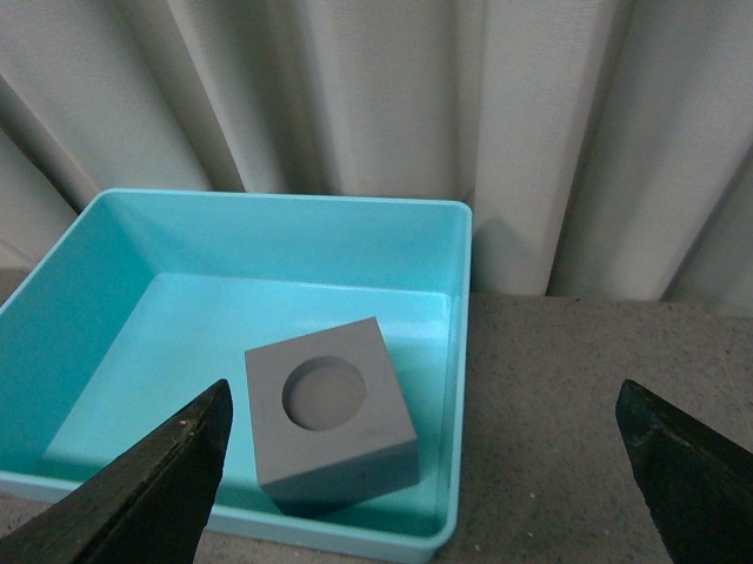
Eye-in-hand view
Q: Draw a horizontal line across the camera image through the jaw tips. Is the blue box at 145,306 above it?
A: Yes
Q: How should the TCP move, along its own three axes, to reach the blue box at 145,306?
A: 23.3 centimetres left, 17.1 centimetres down and 30.4 centimetres forward
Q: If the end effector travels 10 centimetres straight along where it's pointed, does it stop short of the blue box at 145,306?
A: Yes
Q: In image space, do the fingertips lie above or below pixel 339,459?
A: Above
